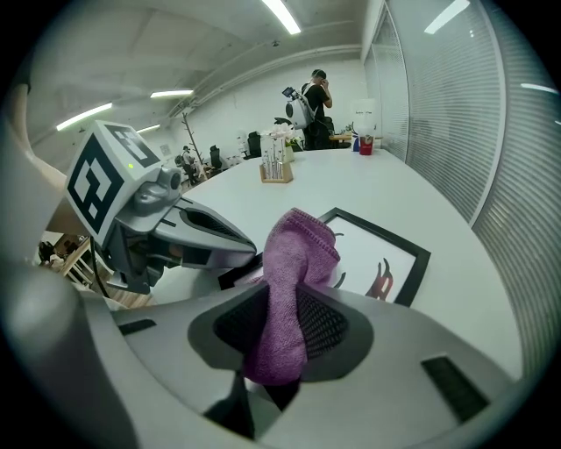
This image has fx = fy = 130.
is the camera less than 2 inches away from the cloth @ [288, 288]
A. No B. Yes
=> A. No
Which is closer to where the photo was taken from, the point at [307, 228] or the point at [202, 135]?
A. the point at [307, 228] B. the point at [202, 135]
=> A. the point at [307, 228]
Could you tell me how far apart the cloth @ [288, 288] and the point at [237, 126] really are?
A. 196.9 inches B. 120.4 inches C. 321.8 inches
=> A. 196.9 inches
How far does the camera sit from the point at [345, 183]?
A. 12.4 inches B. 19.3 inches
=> A. 12.4 inches
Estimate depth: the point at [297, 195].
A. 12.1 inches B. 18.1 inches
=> A. 12.1 inches
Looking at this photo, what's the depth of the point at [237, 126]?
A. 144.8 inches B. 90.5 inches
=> A. 144.8 inches
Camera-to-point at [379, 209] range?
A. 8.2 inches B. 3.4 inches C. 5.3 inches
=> A. 8.2 inches
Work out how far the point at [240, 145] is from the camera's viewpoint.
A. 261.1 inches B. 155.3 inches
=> B. 155.3 inches
